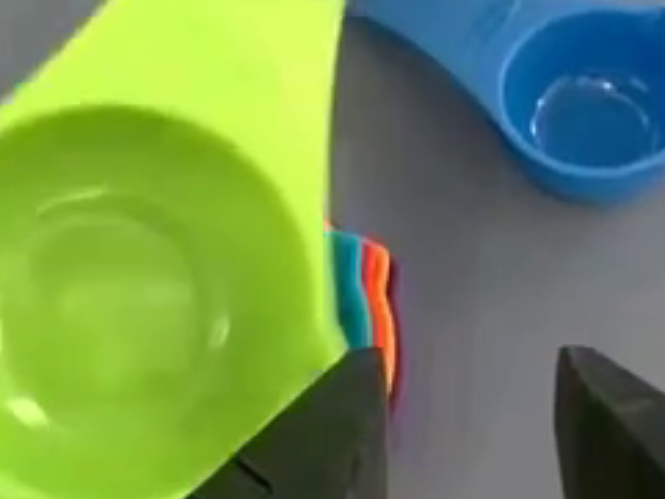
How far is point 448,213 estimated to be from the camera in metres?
0.28

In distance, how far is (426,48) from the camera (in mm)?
273

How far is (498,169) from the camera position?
281 mm

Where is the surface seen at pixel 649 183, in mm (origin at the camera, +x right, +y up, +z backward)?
(93, 19, -256)

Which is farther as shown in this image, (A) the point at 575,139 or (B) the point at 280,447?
(A) the point at 575,139

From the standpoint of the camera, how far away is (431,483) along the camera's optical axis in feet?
0.82

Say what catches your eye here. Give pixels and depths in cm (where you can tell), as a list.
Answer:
- blue cup (591,97): 27.5 cm
- green cup (95,334)

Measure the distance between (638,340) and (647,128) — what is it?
6.5 centimetres

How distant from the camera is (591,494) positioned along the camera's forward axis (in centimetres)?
9.0

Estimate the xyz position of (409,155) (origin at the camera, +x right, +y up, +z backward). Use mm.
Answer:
(25, 30, -288)

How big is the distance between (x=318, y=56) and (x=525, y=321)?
0.440 ft

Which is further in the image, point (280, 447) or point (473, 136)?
point (473, 136)

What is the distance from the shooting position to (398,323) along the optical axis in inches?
10.52

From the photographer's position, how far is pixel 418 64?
30.0 centimetres

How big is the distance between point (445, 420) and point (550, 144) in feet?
0.30

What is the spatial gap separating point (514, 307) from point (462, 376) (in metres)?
0.03

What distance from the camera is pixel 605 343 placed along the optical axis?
256mm
